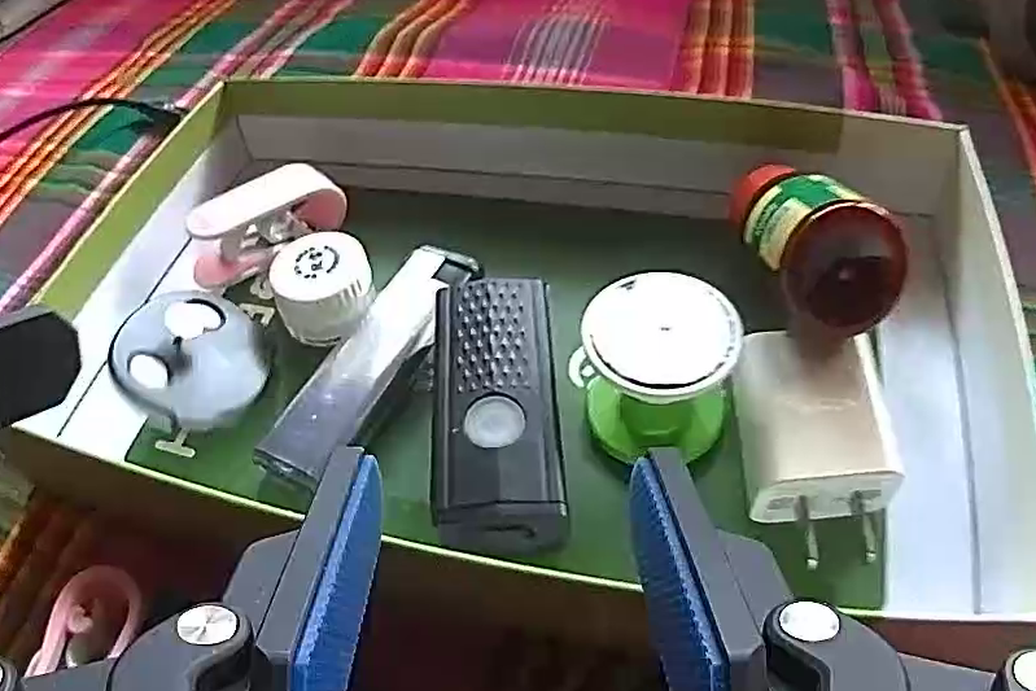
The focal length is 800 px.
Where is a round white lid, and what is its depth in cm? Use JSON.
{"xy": [658, 333], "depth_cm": 16.4}
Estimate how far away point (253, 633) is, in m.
0.08
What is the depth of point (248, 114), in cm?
26.4
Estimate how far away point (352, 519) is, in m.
0.10
